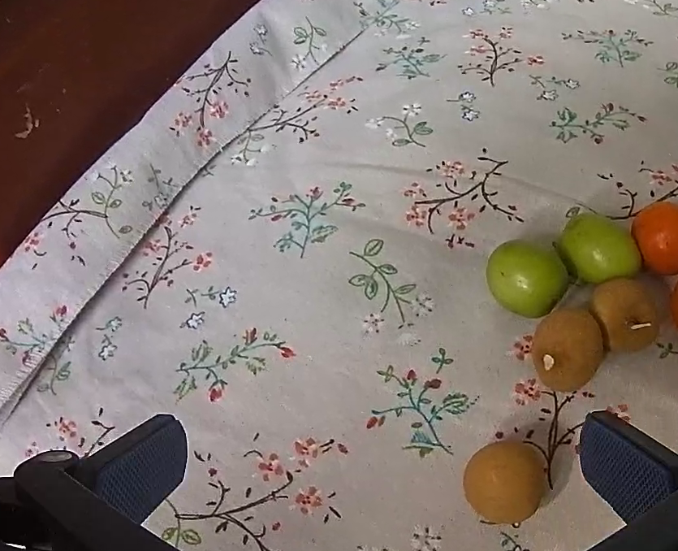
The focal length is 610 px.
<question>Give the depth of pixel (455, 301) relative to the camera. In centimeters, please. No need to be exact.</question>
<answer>26 centimeters</answer>
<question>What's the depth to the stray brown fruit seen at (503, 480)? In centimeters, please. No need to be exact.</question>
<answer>19 centimeters</answer>
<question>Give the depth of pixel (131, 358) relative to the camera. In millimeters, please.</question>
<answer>277 millimeters</answer>
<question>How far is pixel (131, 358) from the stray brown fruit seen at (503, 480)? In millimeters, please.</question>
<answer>180 millimeters</answer>
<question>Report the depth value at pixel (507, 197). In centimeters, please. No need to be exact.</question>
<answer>28 centimeters</answer>
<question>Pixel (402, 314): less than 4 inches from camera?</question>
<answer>No</answer>
